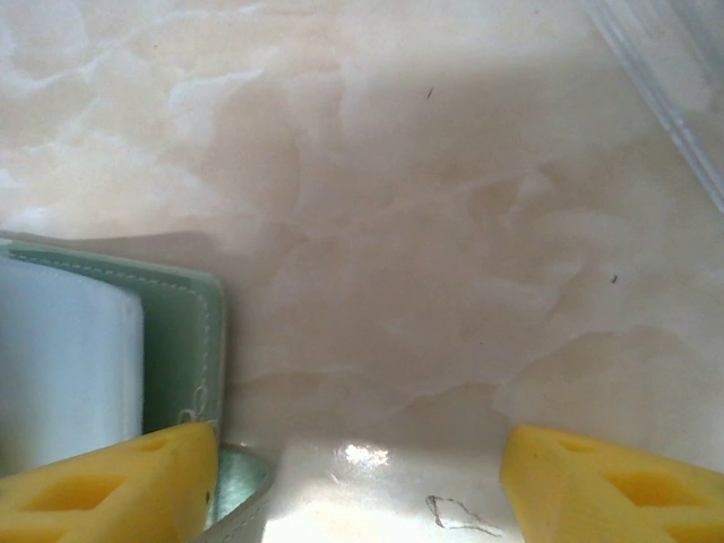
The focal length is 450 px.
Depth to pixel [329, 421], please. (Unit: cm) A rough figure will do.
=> Around 10 cm
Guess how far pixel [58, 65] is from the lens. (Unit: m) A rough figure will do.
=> Around 0.10 m
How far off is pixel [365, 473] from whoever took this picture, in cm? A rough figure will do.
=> Around 10 cm
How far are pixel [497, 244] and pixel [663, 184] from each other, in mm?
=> Around 30 mm
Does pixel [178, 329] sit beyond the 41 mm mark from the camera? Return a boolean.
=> True
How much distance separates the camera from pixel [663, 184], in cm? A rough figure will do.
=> Around 8 cm
